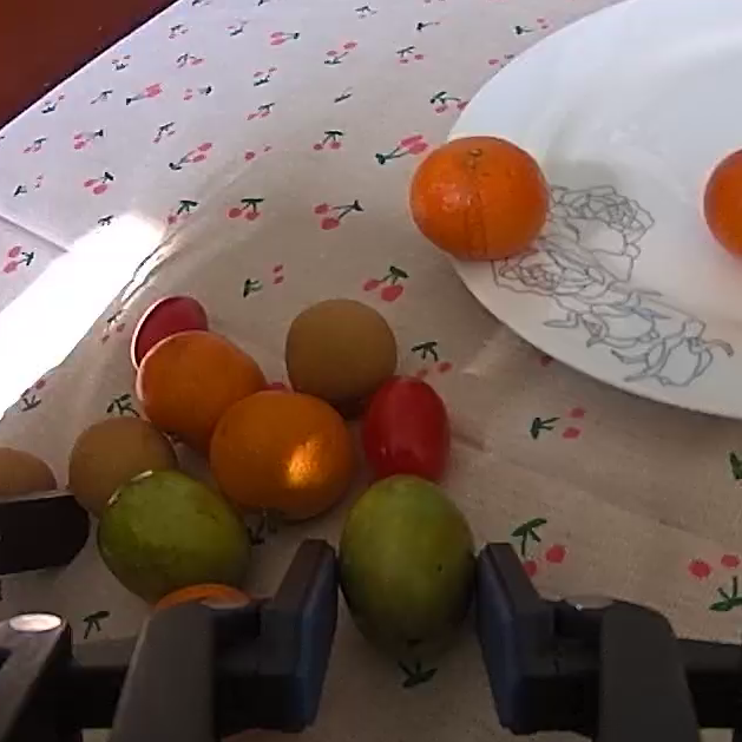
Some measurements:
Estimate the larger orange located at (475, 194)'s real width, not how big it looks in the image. roughly 3.4cm
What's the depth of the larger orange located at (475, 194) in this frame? 20.7cm from the camera.
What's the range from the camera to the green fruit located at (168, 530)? Roughly 17.4cm.
